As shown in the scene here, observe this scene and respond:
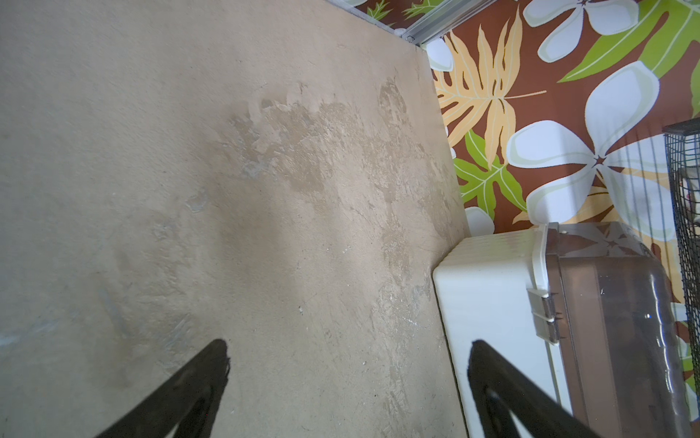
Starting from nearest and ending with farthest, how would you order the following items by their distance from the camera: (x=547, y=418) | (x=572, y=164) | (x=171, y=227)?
1. (x=547, y=418)
2. (x=171, y=227)
3. (x=572, y=164)

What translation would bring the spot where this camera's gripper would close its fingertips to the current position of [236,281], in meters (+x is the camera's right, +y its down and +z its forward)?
(-0.072, -0.011, 0.065)

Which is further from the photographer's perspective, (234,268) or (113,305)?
(234,268)

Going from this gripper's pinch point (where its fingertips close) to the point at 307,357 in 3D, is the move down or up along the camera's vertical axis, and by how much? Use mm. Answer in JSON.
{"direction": "down", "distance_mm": 51}

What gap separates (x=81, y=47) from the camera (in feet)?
0.40

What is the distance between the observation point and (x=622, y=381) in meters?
0.25

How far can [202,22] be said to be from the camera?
0.17 metres

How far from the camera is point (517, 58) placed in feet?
1.46

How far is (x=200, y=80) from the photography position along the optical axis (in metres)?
0.16

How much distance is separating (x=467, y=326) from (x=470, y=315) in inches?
0.73

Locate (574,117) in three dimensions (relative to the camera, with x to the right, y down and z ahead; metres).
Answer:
(0.387, -0.158, 0.419)

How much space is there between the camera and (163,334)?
0.13 meters

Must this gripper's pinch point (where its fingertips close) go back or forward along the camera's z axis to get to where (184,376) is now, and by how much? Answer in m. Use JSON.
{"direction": "back", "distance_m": 0.021}

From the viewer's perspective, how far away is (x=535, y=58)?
1.408 ft

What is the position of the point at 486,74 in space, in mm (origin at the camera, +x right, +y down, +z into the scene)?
(269, -258, 477)

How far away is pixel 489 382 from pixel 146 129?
0.19m

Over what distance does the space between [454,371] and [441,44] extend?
0.57m

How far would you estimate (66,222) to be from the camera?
4.31 inches

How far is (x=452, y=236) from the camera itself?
452 mm

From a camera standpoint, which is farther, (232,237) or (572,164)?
(572,164)

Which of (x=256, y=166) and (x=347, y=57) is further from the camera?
(x=347, y=57)

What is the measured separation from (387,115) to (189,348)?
31.6cm

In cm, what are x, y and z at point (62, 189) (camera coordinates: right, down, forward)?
(-12.9, -1.1, 11.0)

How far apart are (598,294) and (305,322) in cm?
29.2

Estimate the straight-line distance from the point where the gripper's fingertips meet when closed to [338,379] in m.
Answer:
0.14

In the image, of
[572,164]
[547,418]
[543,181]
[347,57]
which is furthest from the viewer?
[543,181]

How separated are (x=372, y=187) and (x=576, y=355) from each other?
0.908ft
